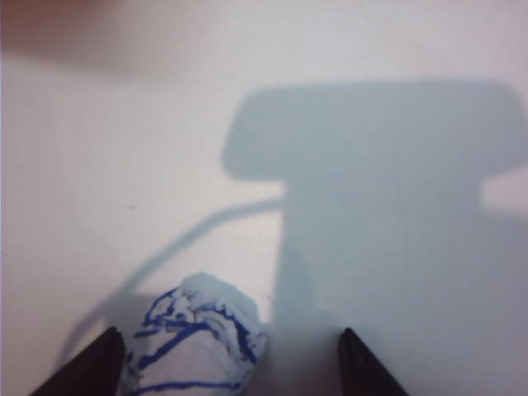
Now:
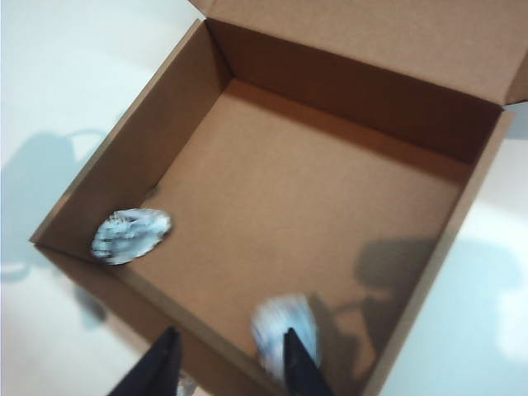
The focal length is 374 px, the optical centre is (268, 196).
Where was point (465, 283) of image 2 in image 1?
out of view
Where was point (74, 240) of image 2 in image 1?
out of view
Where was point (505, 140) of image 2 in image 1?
out of view
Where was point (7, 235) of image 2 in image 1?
out of view
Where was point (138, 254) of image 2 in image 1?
out of view
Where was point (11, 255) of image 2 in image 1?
out of view
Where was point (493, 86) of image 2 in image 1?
out of view
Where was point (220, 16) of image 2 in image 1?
out of view
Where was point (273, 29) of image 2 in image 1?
out of view
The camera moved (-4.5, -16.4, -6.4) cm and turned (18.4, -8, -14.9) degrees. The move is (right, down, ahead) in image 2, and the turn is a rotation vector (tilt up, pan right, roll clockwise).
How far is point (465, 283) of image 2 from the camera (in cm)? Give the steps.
Match in image 1: out of view, so can't triangulate
Depth by eye ~ 21.2 cm
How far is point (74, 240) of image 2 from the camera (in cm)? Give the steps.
Match in image 1: out of view, so can't triangulate
Depth by eye ~ 24.7 cm
